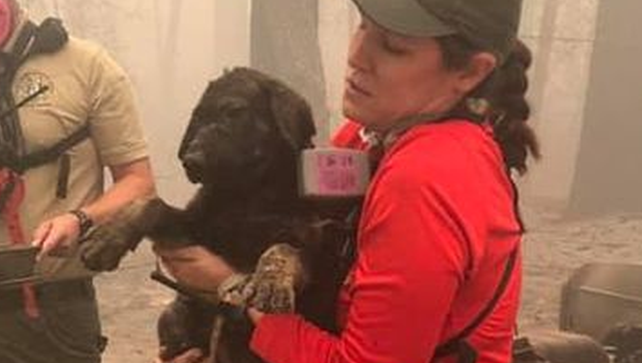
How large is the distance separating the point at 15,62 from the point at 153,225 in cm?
138

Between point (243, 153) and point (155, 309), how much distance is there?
24.2 feet

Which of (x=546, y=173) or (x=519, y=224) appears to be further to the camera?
(x=546, y=173)

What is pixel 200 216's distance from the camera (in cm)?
255

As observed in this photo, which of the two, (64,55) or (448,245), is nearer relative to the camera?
(448,245)

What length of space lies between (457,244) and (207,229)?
87cm

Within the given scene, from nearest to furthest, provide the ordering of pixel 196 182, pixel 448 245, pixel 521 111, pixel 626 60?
pixel 448 245
pixel 521 111
pixel 196 182
pixel 626 60

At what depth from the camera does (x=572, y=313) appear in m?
5.66

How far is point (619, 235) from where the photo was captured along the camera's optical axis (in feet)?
40.3

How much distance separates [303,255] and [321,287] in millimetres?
77

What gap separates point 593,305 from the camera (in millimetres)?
5492

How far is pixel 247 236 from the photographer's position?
244 centimetres

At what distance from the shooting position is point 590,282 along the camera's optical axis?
558 cm

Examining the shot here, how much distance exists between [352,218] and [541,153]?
416 millimetres

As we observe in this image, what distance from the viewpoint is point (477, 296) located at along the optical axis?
1.88 m

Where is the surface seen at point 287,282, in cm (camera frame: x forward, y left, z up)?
(204, 6, -19)

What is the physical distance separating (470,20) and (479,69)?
10 centimetres

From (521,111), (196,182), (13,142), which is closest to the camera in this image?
(521,111)

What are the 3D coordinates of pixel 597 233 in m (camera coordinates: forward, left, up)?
(12.48, -3.30, -0.62)

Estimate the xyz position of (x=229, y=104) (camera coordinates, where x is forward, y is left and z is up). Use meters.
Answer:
(2.61, 0.23, 0.19)

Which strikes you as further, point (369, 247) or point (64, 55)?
point (64, 55)

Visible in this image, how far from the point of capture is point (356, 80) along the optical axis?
2016 millimetres

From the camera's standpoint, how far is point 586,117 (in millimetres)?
14301
